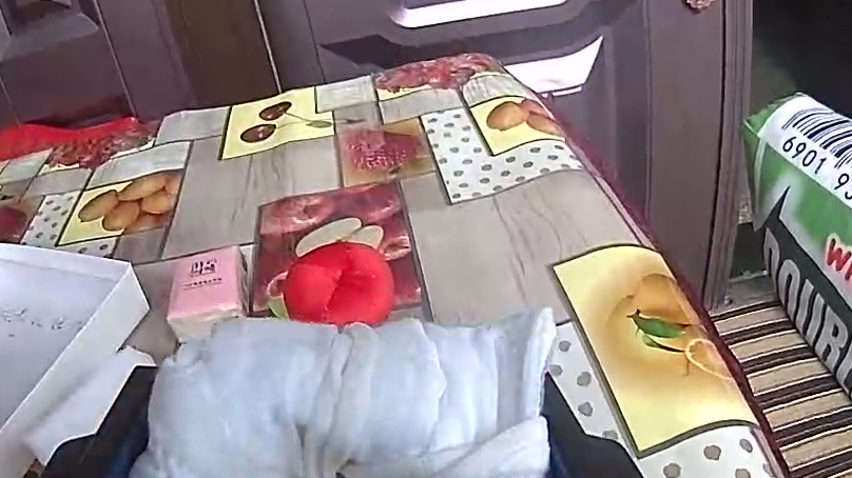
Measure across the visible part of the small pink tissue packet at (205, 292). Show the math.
True size ≈ 5.4 cm
Edges: (168, 302), (243, 284)
Size in pixels = √((243 - 168)² + (302 - 284)²) = 77 px
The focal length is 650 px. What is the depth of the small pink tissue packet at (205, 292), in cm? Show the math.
Depth = focal length × true size / size in pixels = 650 × 5.4 / 77 = 45.6 cm
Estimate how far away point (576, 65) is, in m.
0.980
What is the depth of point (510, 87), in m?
0.657
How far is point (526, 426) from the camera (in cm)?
9.5
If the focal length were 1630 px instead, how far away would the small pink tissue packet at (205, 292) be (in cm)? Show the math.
Depth = focal length × true size / size in pixels = 1630 × 5.4 / 77 = 114.3 cm
